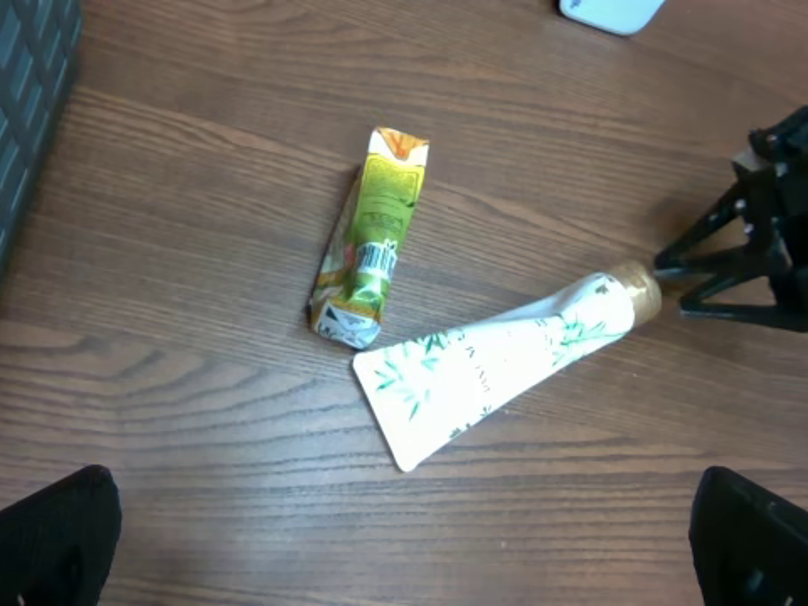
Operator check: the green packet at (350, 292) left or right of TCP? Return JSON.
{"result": "left"}
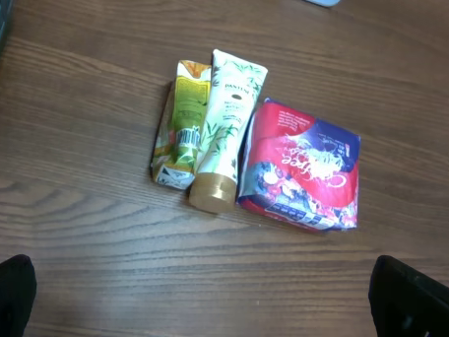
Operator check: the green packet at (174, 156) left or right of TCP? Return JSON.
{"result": "left"}
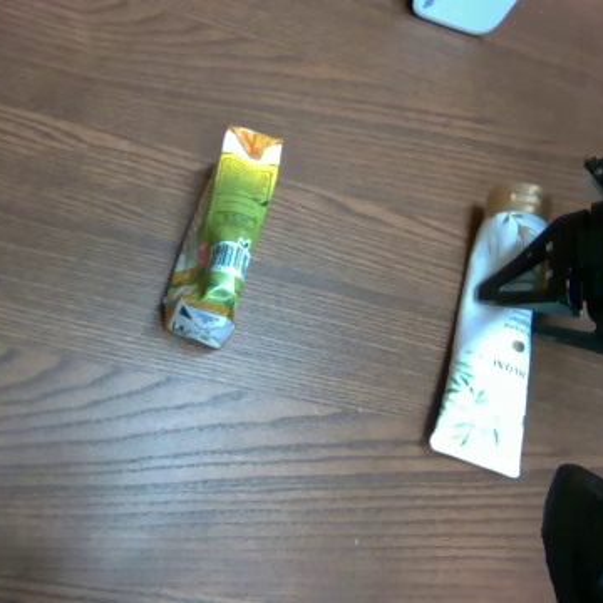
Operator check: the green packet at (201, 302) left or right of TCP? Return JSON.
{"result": "left"}
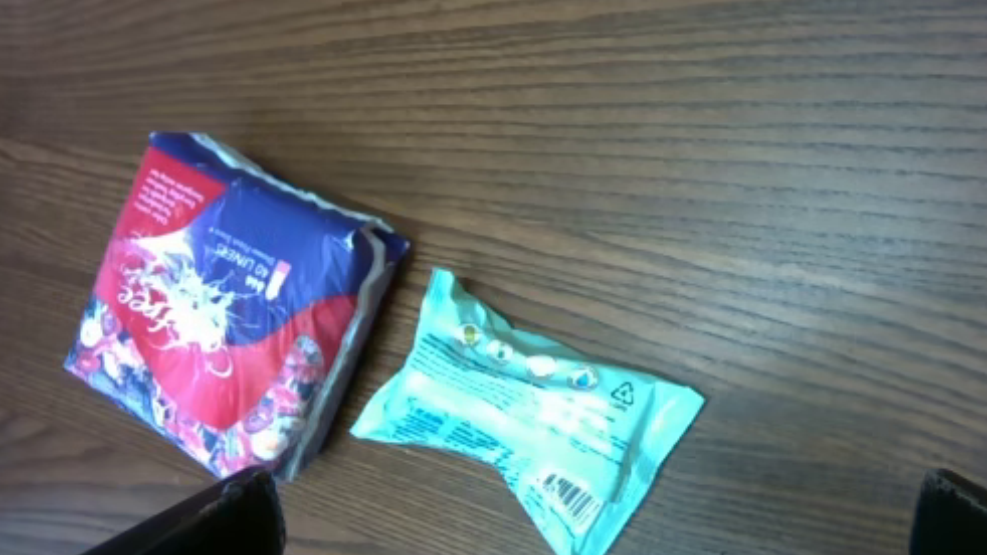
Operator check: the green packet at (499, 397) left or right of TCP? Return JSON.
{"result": "left"}
